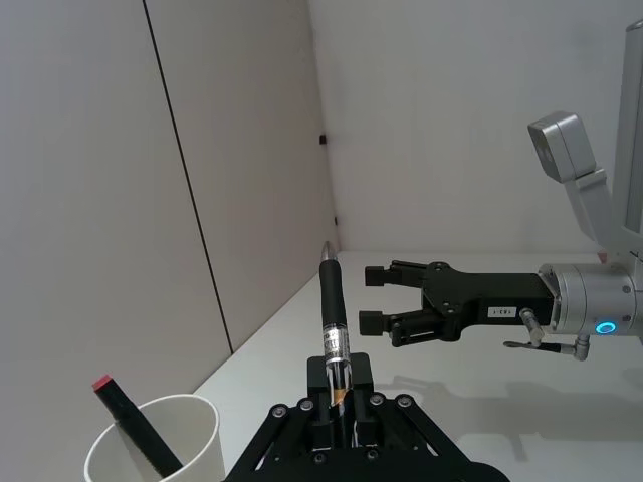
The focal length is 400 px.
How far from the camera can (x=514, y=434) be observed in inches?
14.71

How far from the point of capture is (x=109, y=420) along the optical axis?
397 millimetres

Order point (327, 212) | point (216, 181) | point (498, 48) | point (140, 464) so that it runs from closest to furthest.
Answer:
point (140, 464), point (216, 181), point (498, 48), point (327, 212)

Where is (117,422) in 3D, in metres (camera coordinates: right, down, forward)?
(-0.155, 0.141, 0.295)

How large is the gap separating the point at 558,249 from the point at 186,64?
2.286 ft

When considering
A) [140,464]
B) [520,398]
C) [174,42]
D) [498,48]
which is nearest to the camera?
[140,464]

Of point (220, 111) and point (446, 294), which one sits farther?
point (220, 111)

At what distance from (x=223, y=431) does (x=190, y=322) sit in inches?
5.43

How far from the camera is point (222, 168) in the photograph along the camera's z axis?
0.562m

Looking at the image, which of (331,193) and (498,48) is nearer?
(498,48)

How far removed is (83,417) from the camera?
374 millimetres

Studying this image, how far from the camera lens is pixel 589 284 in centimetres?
29.7

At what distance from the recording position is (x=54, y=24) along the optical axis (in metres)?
0.355

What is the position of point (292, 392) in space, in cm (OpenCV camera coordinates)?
(-3.7, 19.1, 48.0)

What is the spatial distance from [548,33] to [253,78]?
1.570 ft

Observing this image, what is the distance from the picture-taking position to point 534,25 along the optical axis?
635 mm

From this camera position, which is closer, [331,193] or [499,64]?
[499,64]

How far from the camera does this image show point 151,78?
0.452 metres

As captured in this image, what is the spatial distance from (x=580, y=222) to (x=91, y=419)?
469 mm

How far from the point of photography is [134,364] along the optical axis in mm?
425

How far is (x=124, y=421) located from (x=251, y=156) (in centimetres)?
42.2

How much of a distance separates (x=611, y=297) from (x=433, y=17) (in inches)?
22.94

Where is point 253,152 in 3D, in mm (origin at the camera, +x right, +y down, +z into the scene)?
(-110, -131, 625)
